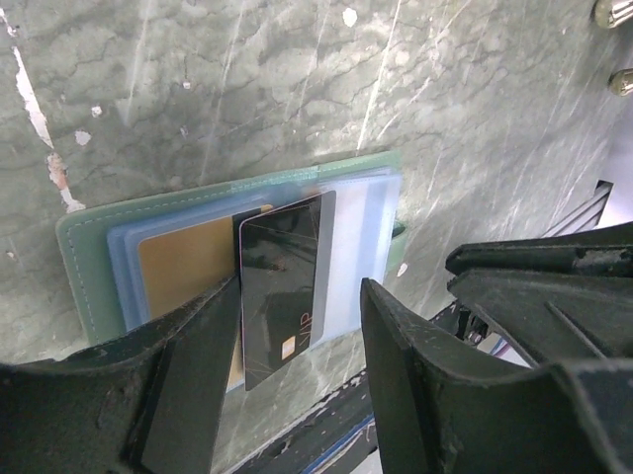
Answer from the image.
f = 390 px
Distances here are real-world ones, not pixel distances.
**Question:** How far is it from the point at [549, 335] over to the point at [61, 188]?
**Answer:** approx. 18.2 centimetres

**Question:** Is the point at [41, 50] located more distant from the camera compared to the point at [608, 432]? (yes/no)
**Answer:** yes

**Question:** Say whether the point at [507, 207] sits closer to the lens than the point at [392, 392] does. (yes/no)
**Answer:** no

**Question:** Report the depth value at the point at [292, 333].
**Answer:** approx. 18.4 centimetres

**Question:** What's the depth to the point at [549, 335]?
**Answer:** approx. 15.4 centimetres

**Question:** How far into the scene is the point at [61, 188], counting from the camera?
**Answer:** approx. 11.4 centimetres

